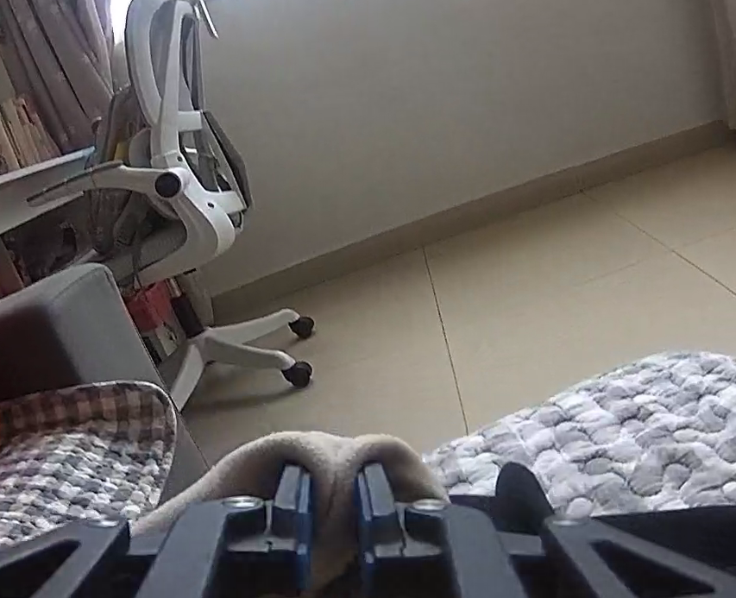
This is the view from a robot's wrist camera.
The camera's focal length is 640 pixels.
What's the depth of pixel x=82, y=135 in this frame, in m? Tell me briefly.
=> Looks like 1.99m.
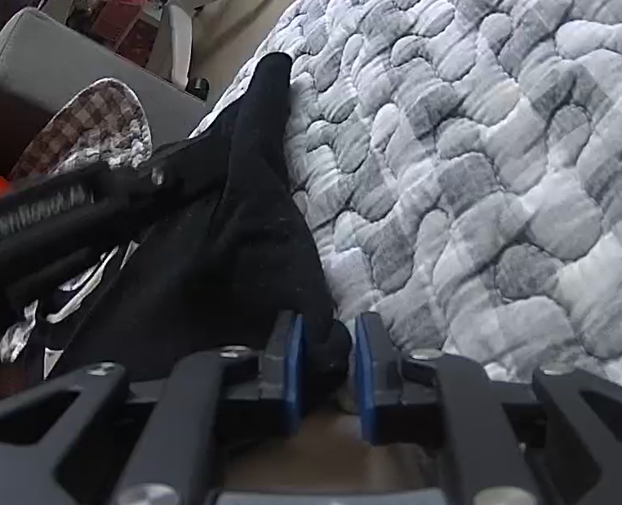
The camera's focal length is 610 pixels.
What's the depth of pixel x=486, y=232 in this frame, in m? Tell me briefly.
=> Looks like 0.15m.
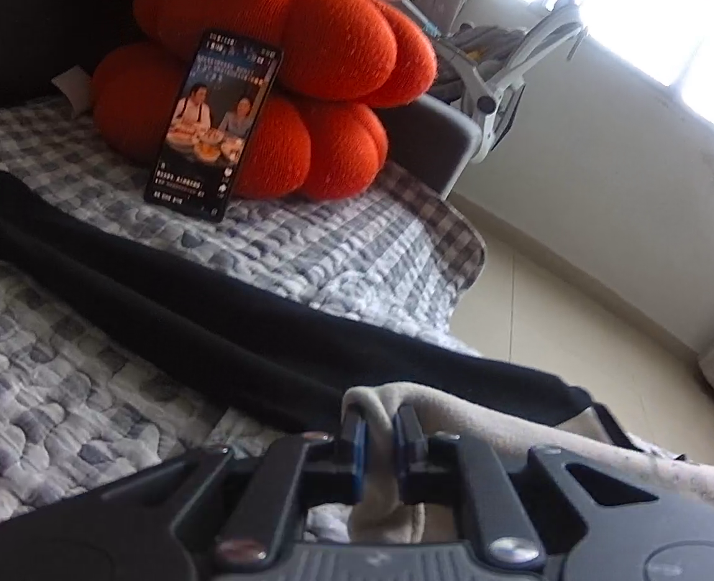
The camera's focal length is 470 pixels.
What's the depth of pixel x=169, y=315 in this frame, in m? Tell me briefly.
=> Looks like 0.24m.
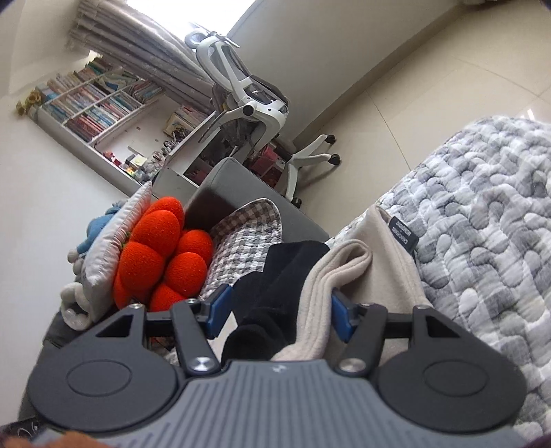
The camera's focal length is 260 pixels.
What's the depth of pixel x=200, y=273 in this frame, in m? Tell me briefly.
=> Looks like 0.64m.
